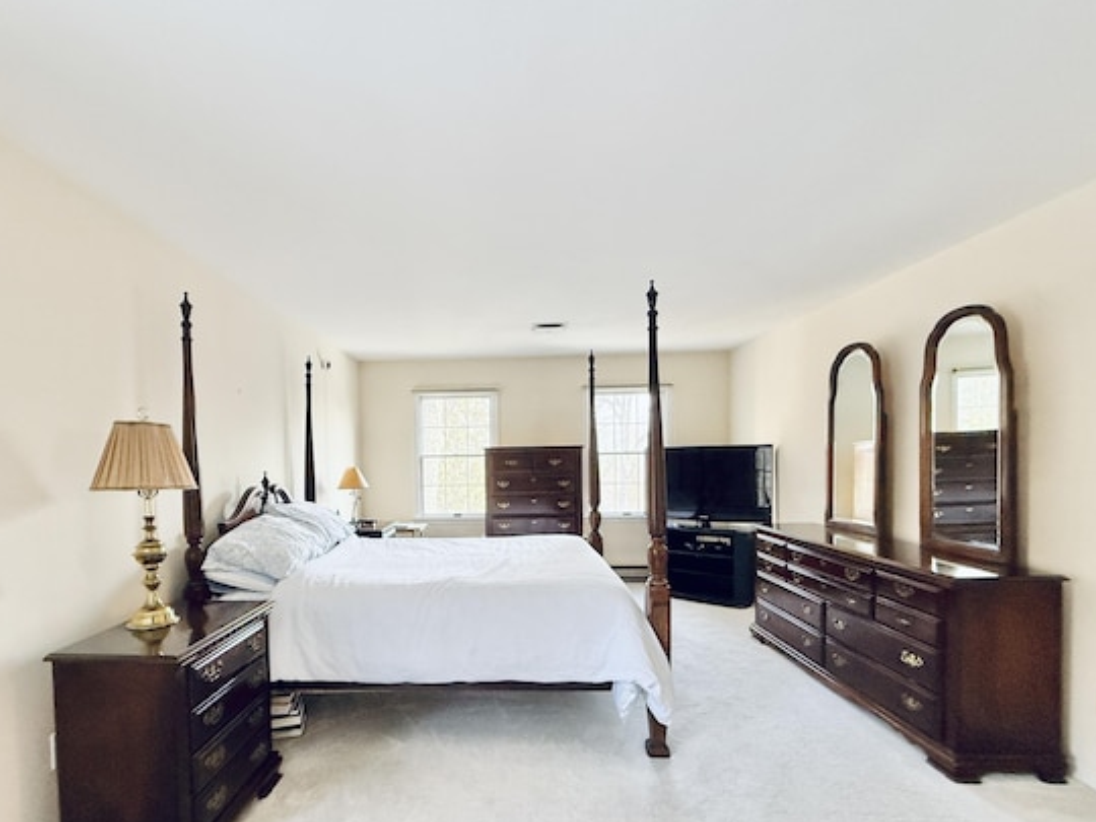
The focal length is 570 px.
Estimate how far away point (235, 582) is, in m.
2.723
